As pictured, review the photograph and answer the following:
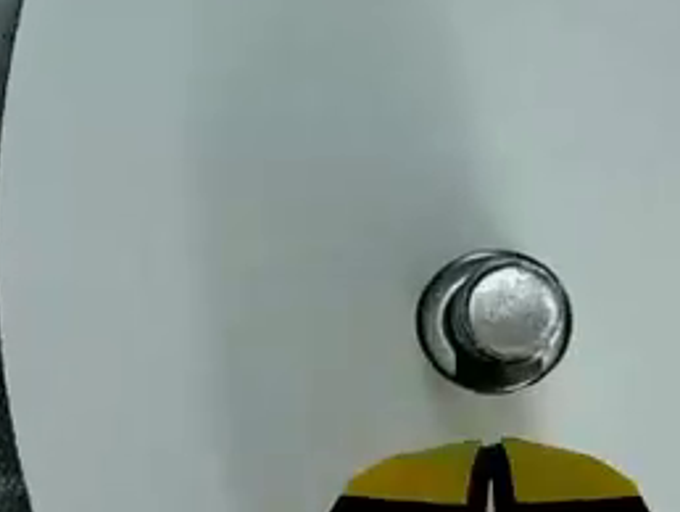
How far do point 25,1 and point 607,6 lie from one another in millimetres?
254

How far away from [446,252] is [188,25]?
127mm

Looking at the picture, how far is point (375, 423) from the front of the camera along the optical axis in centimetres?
15.7

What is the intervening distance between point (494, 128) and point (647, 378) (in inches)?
3.56

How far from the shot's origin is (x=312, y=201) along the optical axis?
6.74 inches

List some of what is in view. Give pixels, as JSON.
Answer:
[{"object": "stud", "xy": [499, 318]}]

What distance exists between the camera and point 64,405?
0.177m

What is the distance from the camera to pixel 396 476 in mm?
99

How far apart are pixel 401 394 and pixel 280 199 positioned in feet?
0.227

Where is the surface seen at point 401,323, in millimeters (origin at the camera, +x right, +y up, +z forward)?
(17, -19, 159)

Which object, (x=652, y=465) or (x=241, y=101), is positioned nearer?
(x=652, y=465)

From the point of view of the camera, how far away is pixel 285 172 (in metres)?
0.174

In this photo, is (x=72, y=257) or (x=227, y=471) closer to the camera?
(x=227, y=471)

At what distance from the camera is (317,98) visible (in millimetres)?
177

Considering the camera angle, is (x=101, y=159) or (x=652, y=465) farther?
(x=101, y=159)

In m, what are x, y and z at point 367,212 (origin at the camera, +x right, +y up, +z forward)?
(0.008, 0.013, 0.167)

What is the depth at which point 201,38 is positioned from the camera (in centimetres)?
19.0

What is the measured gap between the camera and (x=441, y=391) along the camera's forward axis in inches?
6.09
